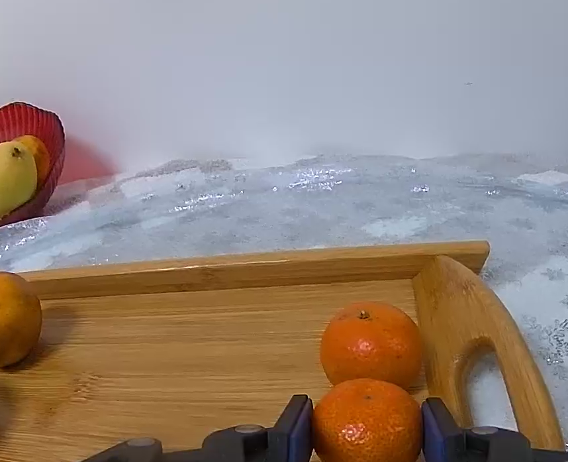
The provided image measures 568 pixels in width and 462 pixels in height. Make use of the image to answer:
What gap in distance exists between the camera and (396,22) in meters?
0.518

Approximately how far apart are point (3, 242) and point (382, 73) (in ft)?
1.447

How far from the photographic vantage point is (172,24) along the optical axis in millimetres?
558

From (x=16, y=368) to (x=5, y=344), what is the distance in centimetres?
2.5

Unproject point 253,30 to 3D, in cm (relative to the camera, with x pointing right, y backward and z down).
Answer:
(-4.2, -54.9, -23.5)

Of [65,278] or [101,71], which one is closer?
[65,278]

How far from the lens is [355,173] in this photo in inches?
18.07

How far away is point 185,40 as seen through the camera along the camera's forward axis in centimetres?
56.5

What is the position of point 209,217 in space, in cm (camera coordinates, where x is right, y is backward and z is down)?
(-6.3, -41.7, -1.2)

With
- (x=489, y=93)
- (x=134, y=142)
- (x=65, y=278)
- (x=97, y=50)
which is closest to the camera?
(x=65, y=278)

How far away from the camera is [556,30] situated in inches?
18.87

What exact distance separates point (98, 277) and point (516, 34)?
498 mm

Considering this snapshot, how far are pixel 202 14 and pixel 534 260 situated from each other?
46.1 cm

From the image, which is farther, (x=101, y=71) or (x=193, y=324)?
(x=101, y=71)

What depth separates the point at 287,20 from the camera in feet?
1.764

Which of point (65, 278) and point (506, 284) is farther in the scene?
point (65, 278)

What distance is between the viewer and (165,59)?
58.1 centimetres

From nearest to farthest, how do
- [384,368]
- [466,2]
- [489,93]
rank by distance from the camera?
1. [384,368]
2. [466,2]
3. [489,93]

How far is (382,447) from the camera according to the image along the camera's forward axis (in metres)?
0.114

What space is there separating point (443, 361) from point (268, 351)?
84mm

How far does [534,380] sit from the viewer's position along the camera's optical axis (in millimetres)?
148

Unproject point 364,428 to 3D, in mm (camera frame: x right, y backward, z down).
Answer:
(19, -116, 50)

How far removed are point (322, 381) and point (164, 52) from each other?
495 millimetres
